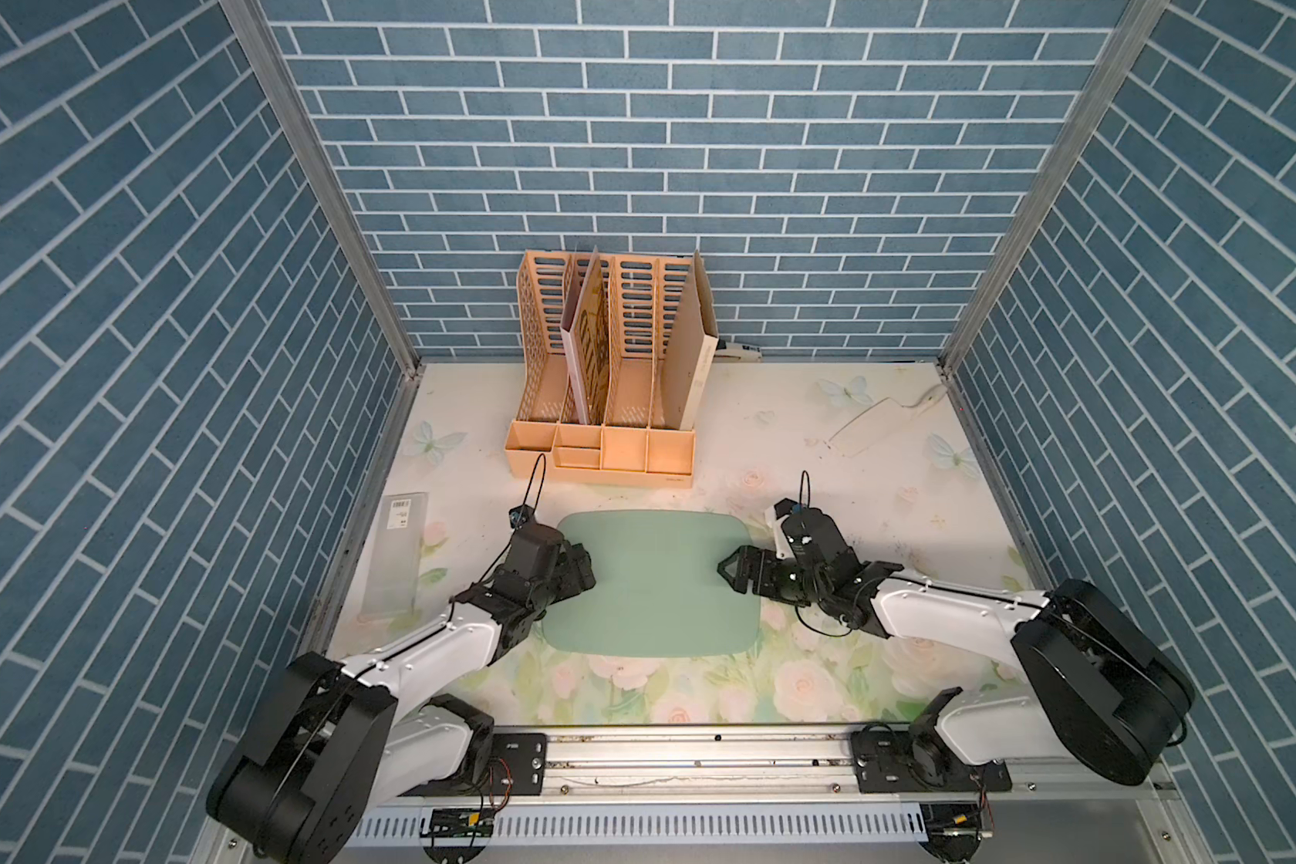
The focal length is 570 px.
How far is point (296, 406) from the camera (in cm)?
88.2
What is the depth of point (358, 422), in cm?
107.4
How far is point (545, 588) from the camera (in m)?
0.759
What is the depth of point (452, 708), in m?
0.666
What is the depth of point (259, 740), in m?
0.426
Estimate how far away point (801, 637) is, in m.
0.864
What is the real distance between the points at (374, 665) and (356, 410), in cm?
70.7
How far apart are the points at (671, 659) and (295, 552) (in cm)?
60.1
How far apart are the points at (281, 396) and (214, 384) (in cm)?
12.5
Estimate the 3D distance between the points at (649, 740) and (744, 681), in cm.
15.7
